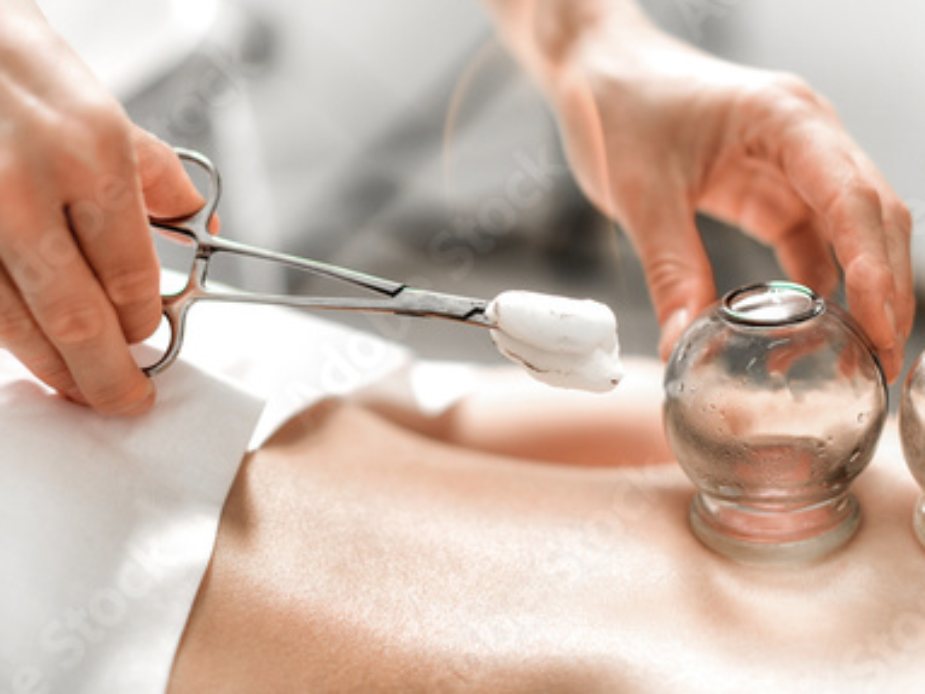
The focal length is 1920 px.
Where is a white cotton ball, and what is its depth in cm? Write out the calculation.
Location: (559, 339)
Edges: (489, 308), (621, 368)
Apparent span = √((621 - 489)² + (368 - 308)²) = 145 px
Actual span ≈ 3.9 cm
Depth = focal length · actual span / apparent span = 1920 · 3.9 / 145 = 51.6 cm
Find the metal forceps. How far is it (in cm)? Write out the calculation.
Location: (213, 245)
Edges: (150, 226), (493, 325)
Apparent span = √((493 - 150)² + (325 - 226)²) = 357 px
Actual span ≈ 10.2 cm
Depth = focal length · actual span / apparent span = 1920 · 10.2 / 357 = 54.9 cm
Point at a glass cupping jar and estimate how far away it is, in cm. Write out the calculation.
Location: (774, 421)
Edges: (774, 284), (774, 562)
Apparent span = 562 - 284 = 278 px
Actual span ≈ 7.4 cm
Depth = focal length · actual span / apparent span = 1920 · 7.4 / 278 = 51.1 cm
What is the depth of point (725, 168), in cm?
65.3
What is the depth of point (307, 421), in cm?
57.8
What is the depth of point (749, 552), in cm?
51.6
